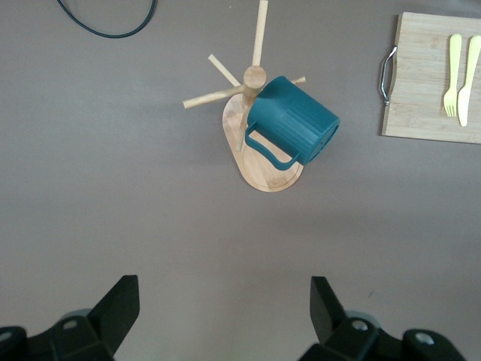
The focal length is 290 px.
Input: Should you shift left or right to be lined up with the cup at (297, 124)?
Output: Right, I think.
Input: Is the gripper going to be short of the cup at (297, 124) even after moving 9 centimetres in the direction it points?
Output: Yes
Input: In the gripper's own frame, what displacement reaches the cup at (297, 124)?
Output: Move the gripper 7.7 centimetres to the right, 11.8 centimetres up and 20.5 centimetres forward.
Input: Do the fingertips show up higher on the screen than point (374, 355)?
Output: Yes.
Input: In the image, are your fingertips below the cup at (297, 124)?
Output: Yes.
